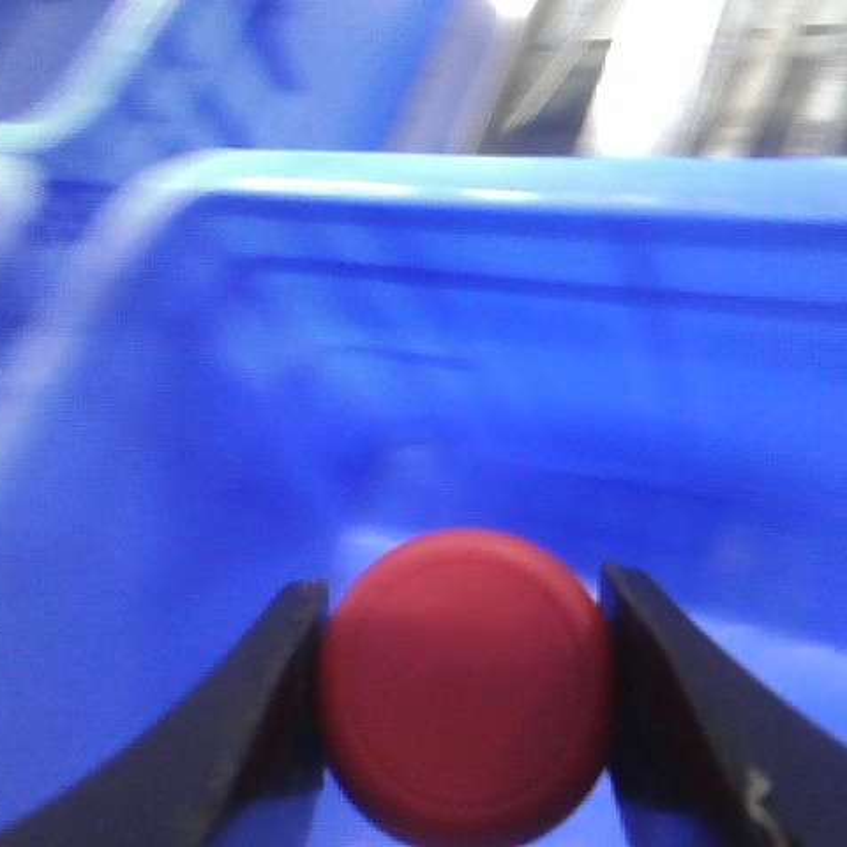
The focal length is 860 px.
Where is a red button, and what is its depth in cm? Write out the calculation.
Pixel: (466, 660)
Edge pixels: (320, 688), (613, 688)
Span in pixels = 613 − 320 = 293 px
Actual span ≈ 3.3 cm
Depth = focal length × actual span / span in pixels = 860 × 3.3 / 293 = 9.7 cm
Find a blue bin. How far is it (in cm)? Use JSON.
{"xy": [726, 378], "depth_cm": 21.1}
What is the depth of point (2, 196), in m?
0.254
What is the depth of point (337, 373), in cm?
28.8
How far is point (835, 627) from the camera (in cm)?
25.9
